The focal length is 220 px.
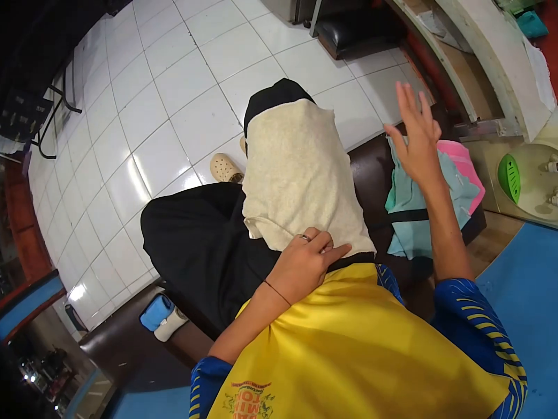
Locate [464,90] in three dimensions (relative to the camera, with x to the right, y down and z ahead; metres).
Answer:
(0.436, -0.302, 0.310)

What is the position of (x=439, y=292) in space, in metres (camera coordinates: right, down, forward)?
(0.237, 0.126, 0.236)

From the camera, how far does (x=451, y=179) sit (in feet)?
1.223

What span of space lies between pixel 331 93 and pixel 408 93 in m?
0.725

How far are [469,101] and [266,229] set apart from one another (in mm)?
565

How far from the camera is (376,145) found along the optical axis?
16.85 inches

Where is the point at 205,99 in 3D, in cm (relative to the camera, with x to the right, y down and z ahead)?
(-38.4, -54.6, 92.9)

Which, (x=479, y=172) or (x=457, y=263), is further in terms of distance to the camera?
(x=479, y=172)

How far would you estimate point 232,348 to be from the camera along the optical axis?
0.938 feet

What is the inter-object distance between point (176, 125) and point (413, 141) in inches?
42.77

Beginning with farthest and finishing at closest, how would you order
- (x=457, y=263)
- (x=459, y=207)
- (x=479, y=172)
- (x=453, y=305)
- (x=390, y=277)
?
(x=479, y=172), (x=459, y=207), (x=390, y=277), (x=457, y=263), (x=453, y=305)

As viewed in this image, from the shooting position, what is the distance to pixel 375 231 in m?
0.430

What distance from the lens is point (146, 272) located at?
3.505ft

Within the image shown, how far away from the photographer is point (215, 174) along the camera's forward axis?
92.4cm

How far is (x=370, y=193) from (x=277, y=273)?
0.882 ft

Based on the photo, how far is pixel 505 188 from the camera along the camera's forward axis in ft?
1.265

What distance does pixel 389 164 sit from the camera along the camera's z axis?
40.9 cm

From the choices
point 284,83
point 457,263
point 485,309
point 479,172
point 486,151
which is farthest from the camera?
point 284,83

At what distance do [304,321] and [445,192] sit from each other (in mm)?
276

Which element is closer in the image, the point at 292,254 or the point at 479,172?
the point at 292,254

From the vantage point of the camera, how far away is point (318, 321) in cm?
24.5

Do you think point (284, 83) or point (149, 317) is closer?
point (149, 317)

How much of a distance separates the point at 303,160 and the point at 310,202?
0.069 meters
